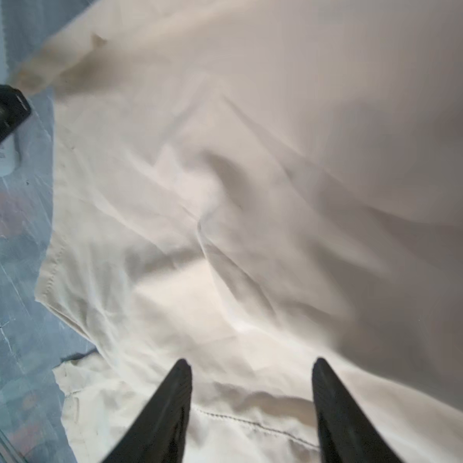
alignment move for the cloth at pixel (328,171)?
(a) left by 4.6 cm, down by 4.6 cm
(b) right by 4.6 cm, down by 4.6 cm
(c) left by 4.6 cm, up by 4.6 cm
(d) right by 4.6 cm, up by 4.6 cm
-> (d) right by 4.6 cm, up by 4.6 cm
After a 4 cm push forward along its pointing axis, is the end effector still shy of the cloth at pixel (328,171)?
(a) No
(b) Yes
-> (b) Yes
